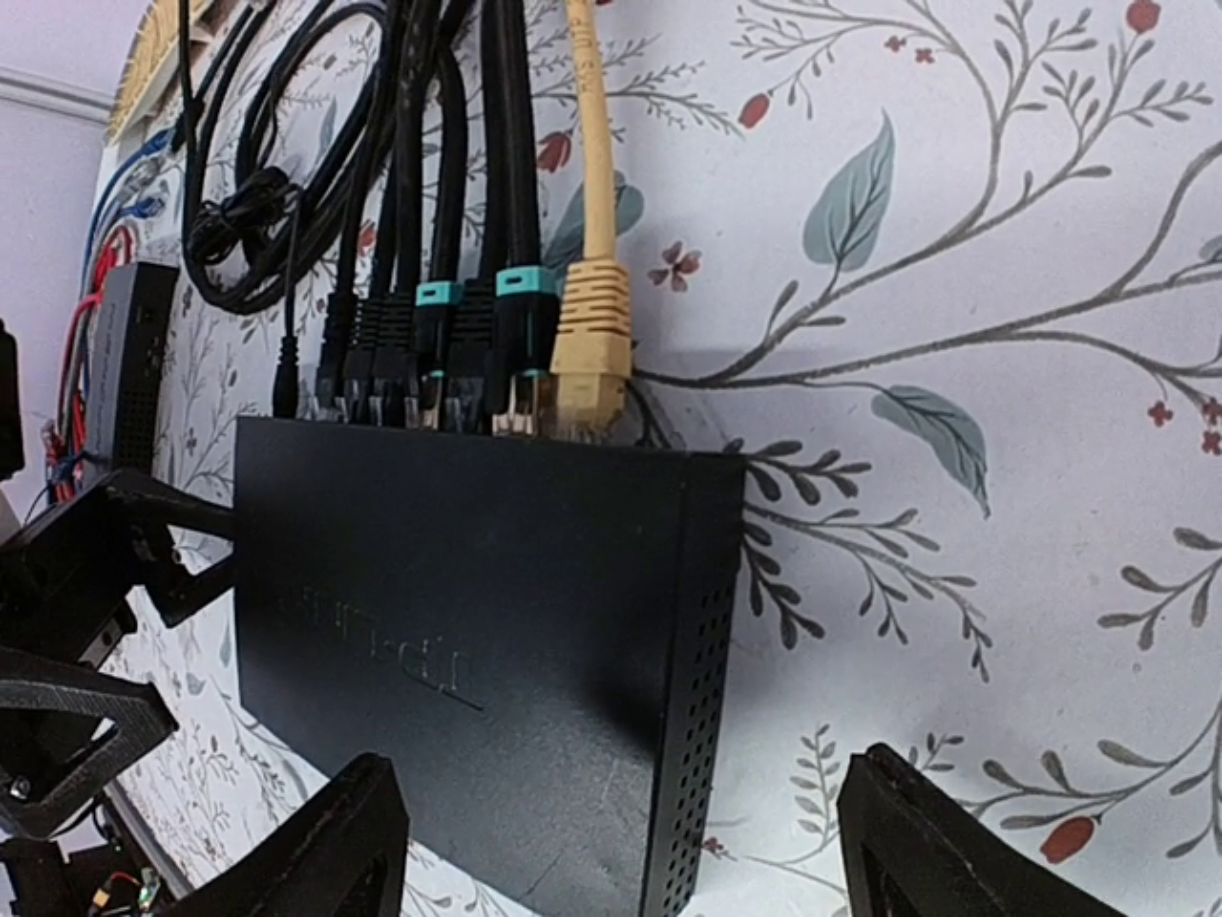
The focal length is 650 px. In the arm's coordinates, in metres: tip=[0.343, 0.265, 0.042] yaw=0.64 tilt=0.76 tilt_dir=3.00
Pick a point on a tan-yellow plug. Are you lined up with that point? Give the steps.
Tan-yellow plug: at (590, 346)
Going straight down, the gripper lands at: (650, 770)
Gap right in the image ~ -0.014 m
Gap up in the image ~ 0.073 m
Image right, in the arm's axes = (cos(yaw), sin(yaw)) = (cos(0.64), sin(0.64)) = (0.802, 0.597)
Image up, in the arm's axes = (-sin(yaw), cos(yaw)) = (-0.597, 0.802)
Move = gap right * image right + gap up * image up = -0.014 * (0.802, 0.597) + 0.073 * (-0.597, 0.802) = (-0.055, 0.050) m
New position = tip + move = (0.343, 0.265) + (-0.055, 0.050) = (0.288, 0.315) m
Length of the move = sqrt((-0.055)**2 + 0.050**2) = 0.074 m
Lined up (within 0.02 m)? 0.074 >= 0.02, so no
